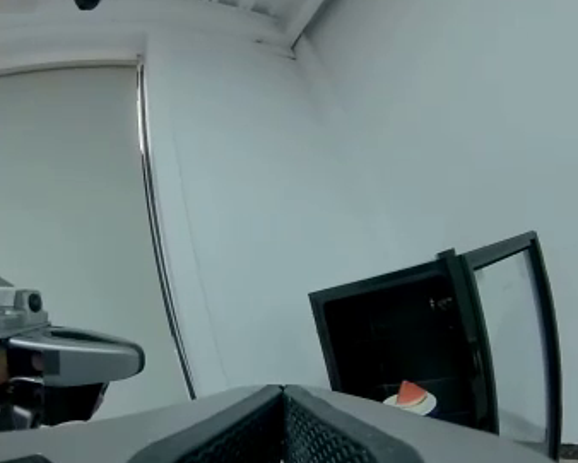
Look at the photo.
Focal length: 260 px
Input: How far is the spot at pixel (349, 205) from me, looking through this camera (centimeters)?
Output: The spot at pixel (349, 205) sits about 142.4 cm away.
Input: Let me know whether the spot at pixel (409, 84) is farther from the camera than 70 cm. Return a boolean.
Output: True
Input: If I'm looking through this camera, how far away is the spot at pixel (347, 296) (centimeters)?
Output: I'd say 62.0 cm.
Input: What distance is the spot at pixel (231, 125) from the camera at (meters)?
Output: Depth: 1.223 m.
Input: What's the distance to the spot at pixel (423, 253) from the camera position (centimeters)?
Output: Roughly 115.9 cm from the viewpoint.
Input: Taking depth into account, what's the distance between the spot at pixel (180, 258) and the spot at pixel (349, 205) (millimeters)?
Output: Best guess: 934 mm.
